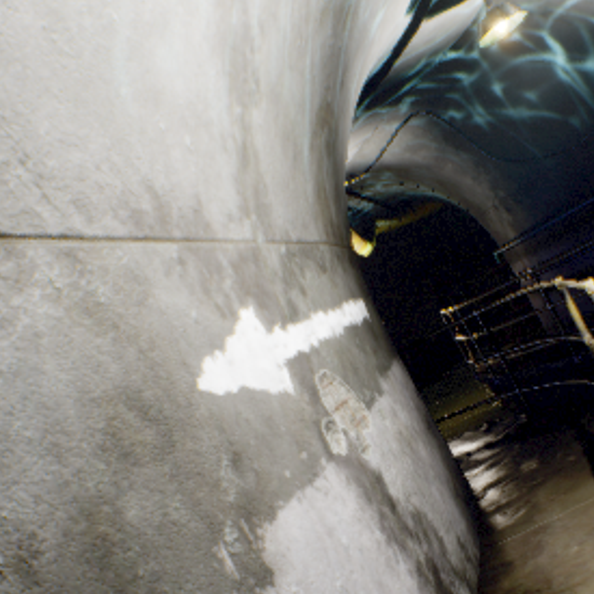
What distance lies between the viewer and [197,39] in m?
2.91

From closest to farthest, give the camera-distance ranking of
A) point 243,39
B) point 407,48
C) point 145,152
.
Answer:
1. point 145,152
2. point 243,39
3. point 407,48

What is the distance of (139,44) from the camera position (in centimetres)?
248

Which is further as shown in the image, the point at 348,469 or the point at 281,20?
the point at 281,20

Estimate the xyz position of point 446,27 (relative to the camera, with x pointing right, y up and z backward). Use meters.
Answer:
(1.49, 2.52, -7.12)

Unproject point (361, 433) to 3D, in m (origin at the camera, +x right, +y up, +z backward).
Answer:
(0.33, -0.69, -3.42)

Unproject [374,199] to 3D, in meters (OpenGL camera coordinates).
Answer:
(1.75, 1.96, -15.34)

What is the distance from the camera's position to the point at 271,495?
7.34 feet

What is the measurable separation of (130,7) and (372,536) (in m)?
2.07

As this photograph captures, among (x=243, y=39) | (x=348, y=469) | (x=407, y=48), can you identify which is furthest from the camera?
(x=407, y=48)

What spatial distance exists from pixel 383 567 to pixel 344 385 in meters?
1.06

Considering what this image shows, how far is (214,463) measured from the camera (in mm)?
2040

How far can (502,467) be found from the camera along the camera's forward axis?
5754mm

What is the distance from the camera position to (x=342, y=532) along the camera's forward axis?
8.43 feet

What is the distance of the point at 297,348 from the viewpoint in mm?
3175

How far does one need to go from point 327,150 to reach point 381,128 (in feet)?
16.1

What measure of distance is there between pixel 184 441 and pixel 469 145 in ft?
28.4

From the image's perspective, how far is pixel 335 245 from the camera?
484 cm

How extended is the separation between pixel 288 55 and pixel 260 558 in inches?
110

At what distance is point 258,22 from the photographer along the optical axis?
138 inches

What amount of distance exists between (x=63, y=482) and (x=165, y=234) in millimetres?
1099

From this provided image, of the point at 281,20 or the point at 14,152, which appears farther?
the point at 281,20

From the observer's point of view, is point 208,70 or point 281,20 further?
point 281,20
